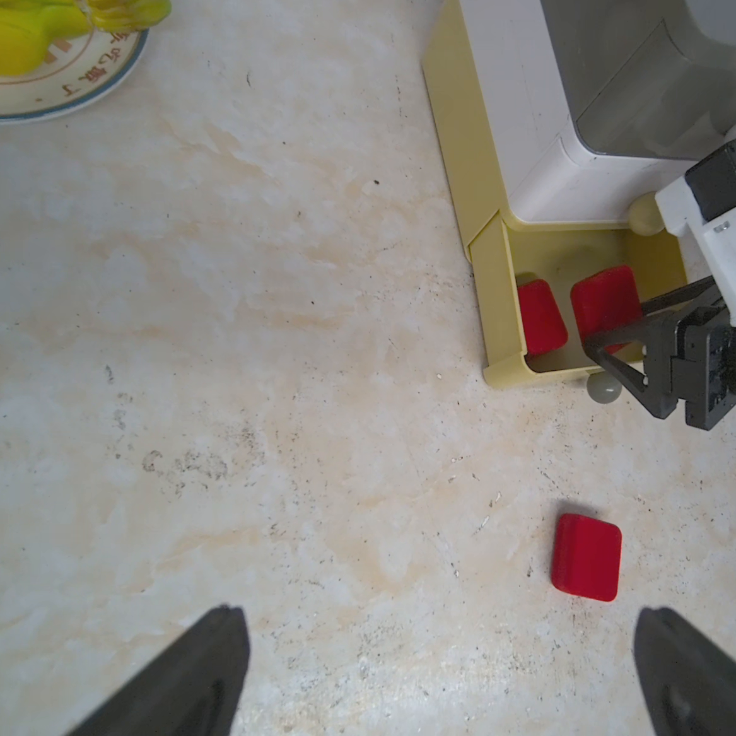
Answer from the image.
Query: Where's the red box located at (588,540) relative to the claw, left or right?
A: left
B: right
Result: B
Query: How far forward until the jaws are level with the red box located at (588,540)?
A: 10.3 inches
B: 7.3 inches
Result: B
